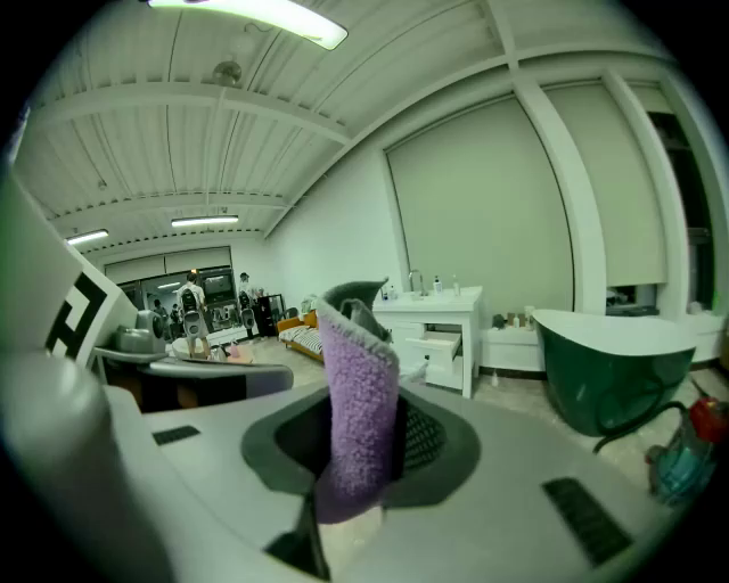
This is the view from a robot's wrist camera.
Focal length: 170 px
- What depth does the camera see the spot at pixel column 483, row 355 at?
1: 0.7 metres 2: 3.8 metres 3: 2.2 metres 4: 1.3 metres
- 4: 1.3 metres
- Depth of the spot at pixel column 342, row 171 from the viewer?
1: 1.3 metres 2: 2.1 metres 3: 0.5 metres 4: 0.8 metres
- 2: 2.1 metres
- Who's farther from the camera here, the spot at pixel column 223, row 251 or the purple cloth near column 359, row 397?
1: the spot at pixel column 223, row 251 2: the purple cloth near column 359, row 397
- 1: the spot at pixel column 223, row 251
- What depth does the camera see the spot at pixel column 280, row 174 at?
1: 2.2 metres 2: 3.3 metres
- 1: 2.2 metres
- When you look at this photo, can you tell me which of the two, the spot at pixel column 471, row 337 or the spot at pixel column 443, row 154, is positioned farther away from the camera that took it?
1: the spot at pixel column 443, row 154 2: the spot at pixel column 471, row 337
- 1: the spot at pixel column 443, row 154
